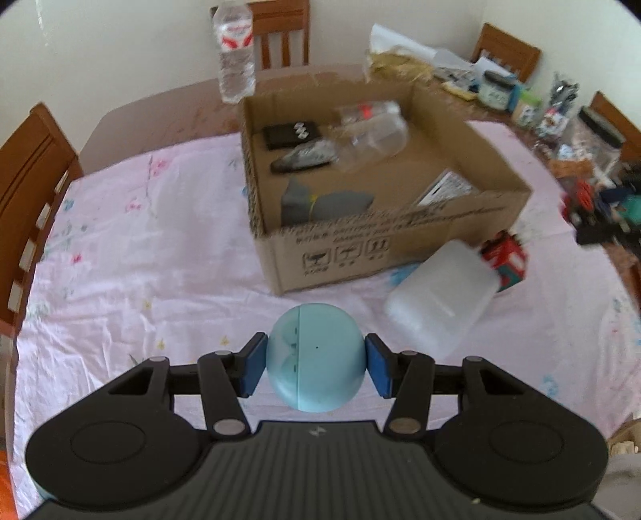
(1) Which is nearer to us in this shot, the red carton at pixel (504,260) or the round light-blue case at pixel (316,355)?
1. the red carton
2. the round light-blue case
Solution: 2
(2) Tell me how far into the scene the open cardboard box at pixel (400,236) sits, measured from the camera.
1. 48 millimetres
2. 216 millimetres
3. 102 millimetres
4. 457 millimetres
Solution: 2
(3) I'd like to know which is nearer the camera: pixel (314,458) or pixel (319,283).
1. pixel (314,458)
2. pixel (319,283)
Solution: 1
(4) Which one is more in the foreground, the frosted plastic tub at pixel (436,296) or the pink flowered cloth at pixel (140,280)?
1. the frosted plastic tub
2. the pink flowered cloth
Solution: 1
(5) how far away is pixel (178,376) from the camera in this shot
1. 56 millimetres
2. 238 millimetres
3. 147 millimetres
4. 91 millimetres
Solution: 4
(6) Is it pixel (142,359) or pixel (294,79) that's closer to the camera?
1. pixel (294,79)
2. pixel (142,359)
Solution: 2
